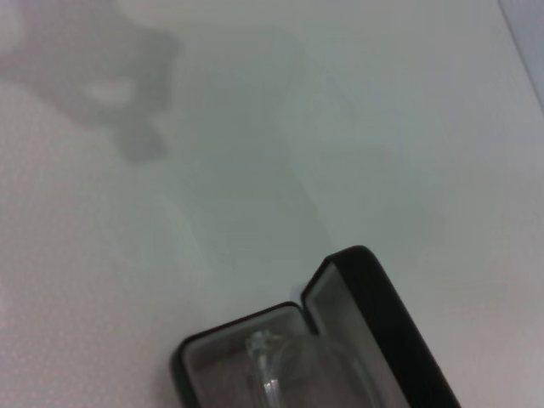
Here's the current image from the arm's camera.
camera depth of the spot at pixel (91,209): 23.7 centimetres
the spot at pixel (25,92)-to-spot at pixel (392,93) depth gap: 12.8 centimetres
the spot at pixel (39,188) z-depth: 23.1 centimetres
